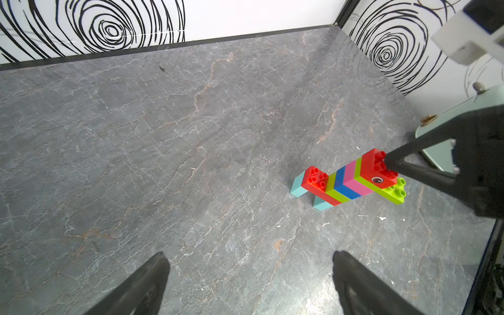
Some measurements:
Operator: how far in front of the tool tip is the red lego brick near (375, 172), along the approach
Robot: 111 millimetres more.
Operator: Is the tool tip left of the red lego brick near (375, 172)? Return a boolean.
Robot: True
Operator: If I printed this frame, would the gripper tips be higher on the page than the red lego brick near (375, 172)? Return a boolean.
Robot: False.
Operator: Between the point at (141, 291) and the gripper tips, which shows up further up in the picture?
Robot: The gripper tips are further up in the picture.
